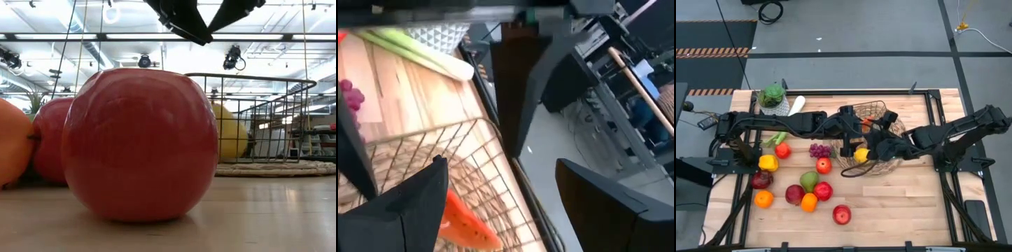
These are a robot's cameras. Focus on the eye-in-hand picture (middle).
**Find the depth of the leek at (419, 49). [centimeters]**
47

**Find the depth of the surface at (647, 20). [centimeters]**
334

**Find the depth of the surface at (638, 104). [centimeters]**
247

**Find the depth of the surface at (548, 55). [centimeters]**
11

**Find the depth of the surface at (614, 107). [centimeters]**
253

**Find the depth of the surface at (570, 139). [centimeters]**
262

